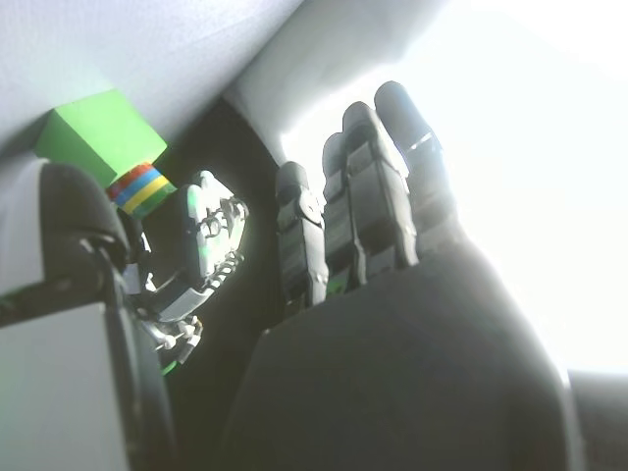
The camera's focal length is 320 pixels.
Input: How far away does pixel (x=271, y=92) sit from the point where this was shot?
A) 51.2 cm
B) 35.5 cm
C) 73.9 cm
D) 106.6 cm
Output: A
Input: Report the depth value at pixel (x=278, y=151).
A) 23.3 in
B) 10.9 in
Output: A
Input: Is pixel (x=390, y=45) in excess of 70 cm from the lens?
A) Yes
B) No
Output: B
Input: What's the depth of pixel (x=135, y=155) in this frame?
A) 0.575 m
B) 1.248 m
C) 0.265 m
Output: C
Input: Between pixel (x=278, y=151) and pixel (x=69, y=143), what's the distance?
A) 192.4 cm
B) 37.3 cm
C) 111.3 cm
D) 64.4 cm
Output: B
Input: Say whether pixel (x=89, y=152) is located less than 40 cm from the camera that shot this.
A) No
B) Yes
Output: B
